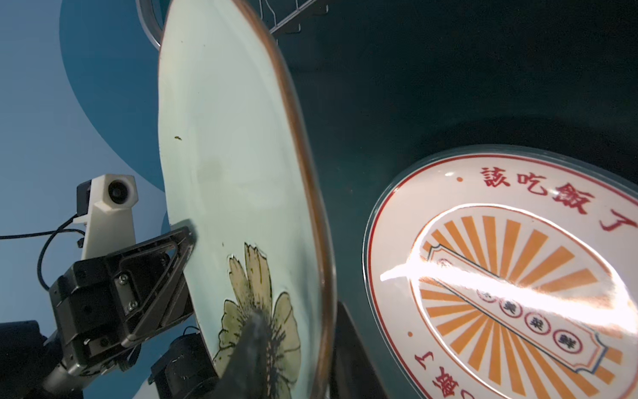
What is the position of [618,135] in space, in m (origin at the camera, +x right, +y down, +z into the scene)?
(0.150, -0.031, 0.162)

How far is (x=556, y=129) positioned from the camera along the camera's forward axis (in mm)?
177

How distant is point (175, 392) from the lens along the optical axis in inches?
15.00

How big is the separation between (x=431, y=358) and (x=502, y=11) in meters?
0.241

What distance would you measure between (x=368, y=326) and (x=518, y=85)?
0.238 meters

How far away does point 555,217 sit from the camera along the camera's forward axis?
17.9 centimetres

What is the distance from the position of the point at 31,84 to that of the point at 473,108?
0.735 meters

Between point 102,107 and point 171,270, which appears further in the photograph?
point 102,107

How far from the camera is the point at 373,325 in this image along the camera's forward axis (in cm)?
31.3

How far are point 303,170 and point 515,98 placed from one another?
0.564 ft

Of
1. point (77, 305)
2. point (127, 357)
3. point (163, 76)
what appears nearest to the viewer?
point (163, 76)

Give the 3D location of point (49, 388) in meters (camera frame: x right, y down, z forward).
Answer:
(-0.231, 0.149, 0.242)

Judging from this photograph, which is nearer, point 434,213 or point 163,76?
point 163,76

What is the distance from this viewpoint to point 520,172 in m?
0.182

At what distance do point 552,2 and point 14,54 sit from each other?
0.780 m

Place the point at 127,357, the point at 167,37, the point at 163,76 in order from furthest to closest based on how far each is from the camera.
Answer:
the point at 127,357 → the point at 163,76 → the point at 167,37

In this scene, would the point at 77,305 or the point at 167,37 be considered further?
the point at 77,305

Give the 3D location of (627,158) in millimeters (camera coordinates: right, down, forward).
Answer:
(153, -20, 162)

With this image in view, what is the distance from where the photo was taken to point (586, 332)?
7.36 inches

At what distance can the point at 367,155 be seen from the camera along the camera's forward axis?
0.272 m

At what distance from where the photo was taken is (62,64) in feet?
1.665

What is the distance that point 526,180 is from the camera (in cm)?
18.1

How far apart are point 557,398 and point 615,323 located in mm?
60
